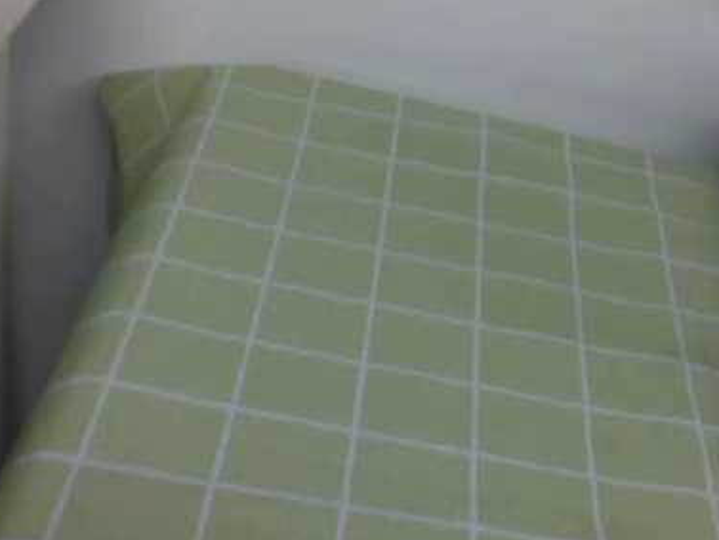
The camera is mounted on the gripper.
What's the camera's distance to pixel (81,392)? (Unit: m)
=> 0.469 m
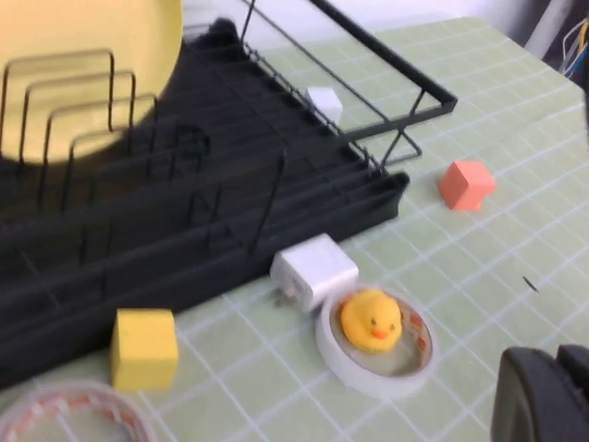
What's the camera's distance to pixel (196,233)? (Unit: m)
=> 0.512 m
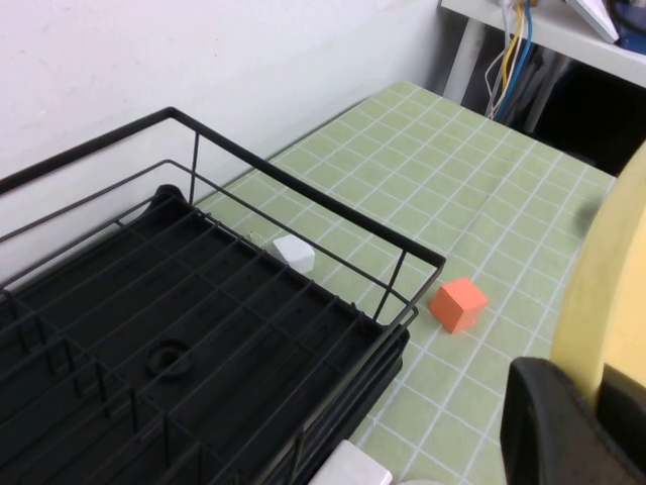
What's the camera's distance to pixel (589,319)? (Unit: m)
=> 0.102 m
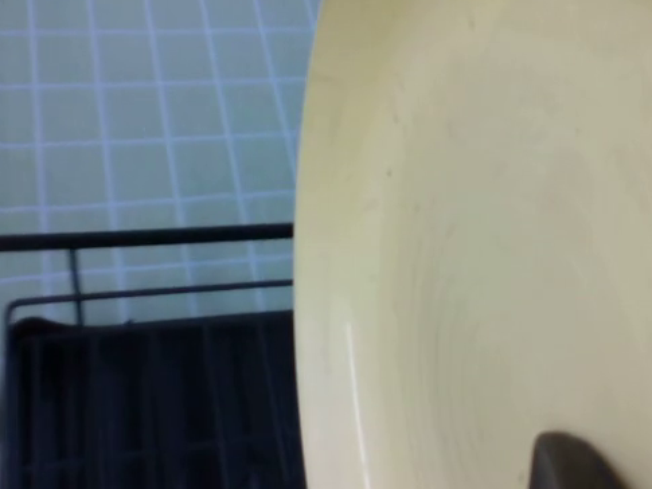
What's the camera's distance to pixel (172,306)? (Unit: m)
=> 0.463 m
